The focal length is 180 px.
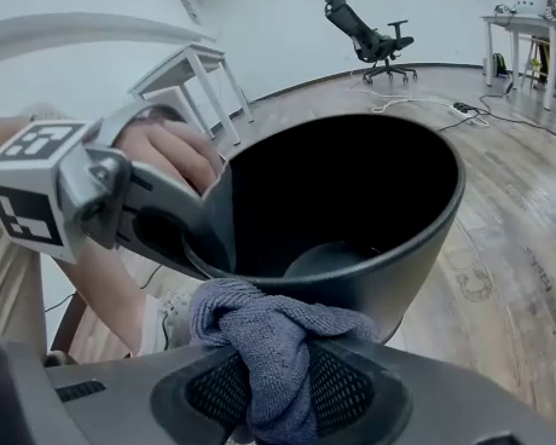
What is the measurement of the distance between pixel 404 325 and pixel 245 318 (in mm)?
275

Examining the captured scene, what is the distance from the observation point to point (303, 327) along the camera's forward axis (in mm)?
80

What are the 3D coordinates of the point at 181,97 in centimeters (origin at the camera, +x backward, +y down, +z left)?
(-168.2, -137.6, 103.1)

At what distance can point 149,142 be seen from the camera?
0.113 m

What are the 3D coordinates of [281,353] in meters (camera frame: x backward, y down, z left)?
(-0.071, 0.059, -0.001)

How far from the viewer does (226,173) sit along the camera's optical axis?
159mm

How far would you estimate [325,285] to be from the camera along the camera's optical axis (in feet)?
0.270

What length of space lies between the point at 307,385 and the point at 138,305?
12.17 inches

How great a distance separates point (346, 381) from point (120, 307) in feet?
1.117

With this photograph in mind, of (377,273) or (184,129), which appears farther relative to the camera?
(184,129)

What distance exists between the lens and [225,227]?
141 mm

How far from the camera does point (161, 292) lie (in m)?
0.463

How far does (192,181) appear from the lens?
0.426ft

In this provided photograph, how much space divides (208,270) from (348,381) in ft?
0.283

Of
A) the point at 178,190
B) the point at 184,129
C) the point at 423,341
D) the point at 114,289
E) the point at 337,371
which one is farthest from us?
the point at 114,289

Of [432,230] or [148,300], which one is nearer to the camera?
[432,230]

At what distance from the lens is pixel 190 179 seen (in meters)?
0.129

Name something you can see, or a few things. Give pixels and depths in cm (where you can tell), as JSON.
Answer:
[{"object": "bunched blue-grey cloth", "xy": [278, 352], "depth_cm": 7.1}, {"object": "white table", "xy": [201, 75]}]
